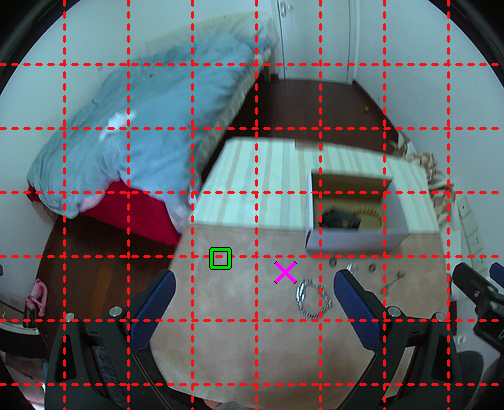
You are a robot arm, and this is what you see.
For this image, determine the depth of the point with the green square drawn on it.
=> About 33 cm from the camera.
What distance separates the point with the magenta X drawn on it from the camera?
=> The point with the magenta X drawn on it sits about 30 cm away.
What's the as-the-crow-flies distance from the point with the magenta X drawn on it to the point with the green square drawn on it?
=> 12 cm
